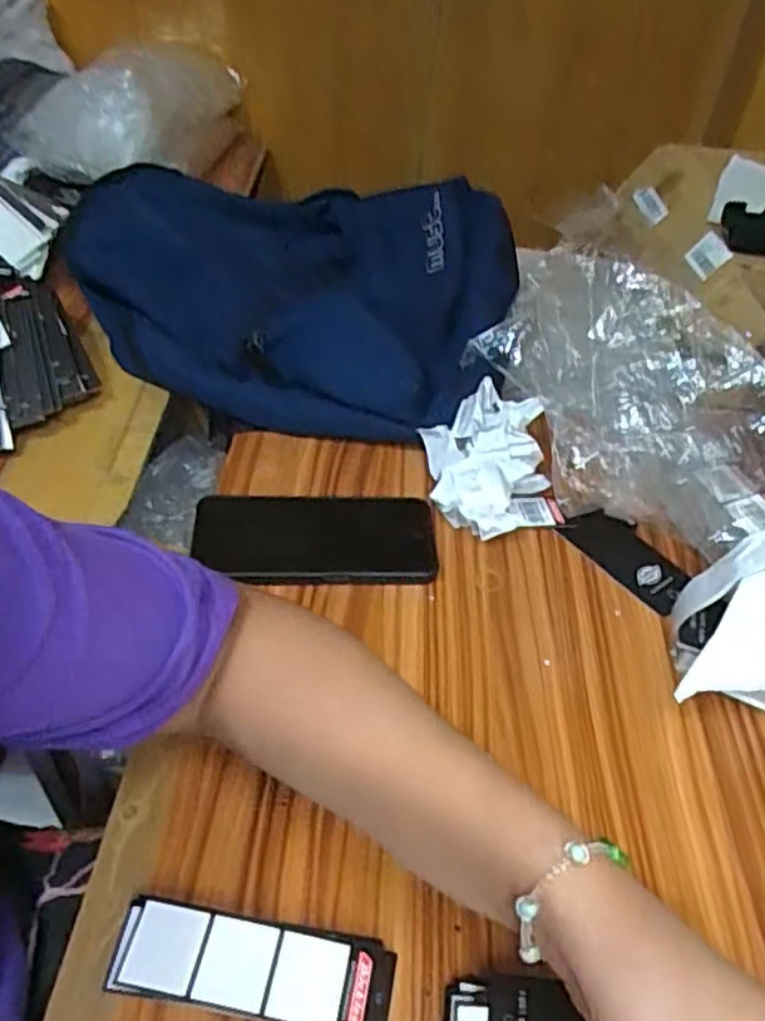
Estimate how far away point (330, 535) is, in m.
0.537
